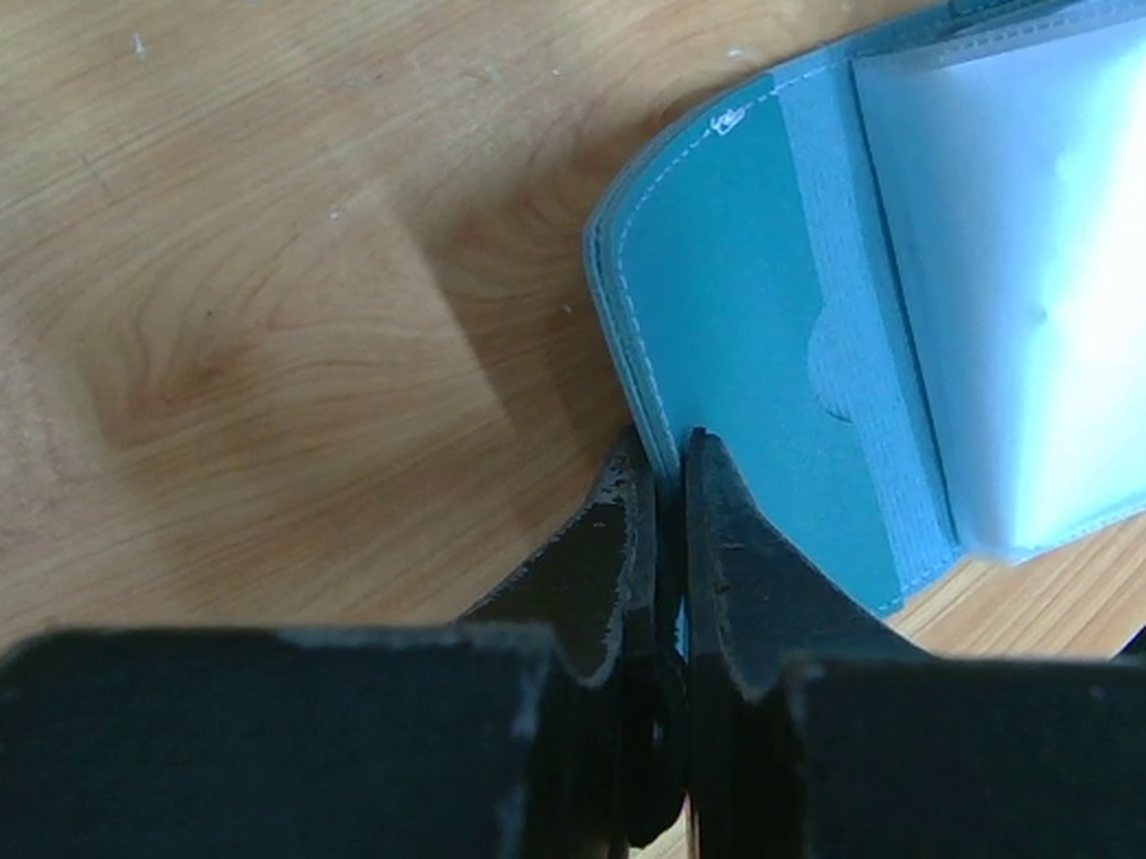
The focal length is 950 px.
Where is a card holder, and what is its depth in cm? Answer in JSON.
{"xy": [781, 334], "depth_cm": 15.5}
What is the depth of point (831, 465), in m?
0.17
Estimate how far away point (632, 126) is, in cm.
14.3
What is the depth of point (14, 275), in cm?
10.9
